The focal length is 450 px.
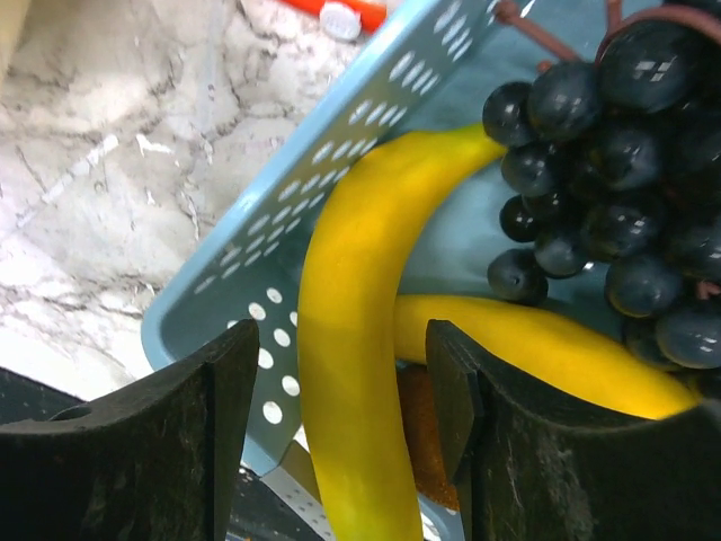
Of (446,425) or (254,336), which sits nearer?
(446,425)

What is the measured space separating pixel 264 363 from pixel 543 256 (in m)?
0.108

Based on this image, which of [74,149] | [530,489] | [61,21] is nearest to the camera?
[530,489]

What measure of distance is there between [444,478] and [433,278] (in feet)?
0.265

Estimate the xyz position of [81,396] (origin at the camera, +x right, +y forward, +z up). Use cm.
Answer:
(-18.1, 28.3, -8.0)

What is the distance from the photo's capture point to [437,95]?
16.8 cm

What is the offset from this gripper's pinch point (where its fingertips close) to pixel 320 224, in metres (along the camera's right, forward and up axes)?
(-0.008, 0.012, 0.036)

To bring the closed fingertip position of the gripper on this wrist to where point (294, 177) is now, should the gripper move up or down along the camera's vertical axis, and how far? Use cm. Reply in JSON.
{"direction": "up", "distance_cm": 4.4}

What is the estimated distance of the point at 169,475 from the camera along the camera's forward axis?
7.7 cm

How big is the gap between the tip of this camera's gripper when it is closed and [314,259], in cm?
2.6

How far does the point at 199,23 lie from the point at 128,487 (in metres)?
0.186

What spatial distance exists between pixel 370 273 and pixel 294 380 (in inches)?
2.24

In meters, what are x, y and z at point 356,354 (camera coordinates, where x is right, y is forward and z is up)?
(-0.002, 0.146, -0.027)

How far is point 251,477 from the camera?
0.272 m

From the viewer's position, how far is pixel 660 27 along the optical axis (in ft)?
0.303

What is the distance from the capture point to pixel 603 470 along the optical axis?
0.164 feet

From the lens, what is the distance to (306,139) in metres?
0.105

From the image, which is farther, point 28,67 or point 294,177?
point 28,67

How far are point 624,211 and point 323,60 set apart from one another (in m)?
0.128

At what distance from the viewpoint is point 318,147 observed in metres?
0.113

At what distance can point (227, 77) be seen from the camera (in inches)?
7.49

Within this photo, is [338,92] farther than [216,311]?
No

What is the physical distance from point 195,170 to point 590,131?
170 millimetres

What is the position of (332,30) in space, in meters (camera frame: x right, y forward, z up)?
(-0.012, 0.174, 0.095)

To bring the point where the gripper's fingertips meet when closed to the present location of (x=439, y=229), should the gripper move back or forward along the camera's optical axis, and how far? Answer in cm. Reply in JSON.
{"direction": "forward", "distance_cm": 3.8}

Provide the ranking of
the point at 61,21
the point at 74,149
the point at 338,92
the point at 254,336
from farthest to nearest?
the point at 74,149 > the point at 61,21 > the point at 254,336 > the point at 338,92

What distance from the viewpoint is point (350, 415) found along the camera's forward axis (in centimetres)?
14.2
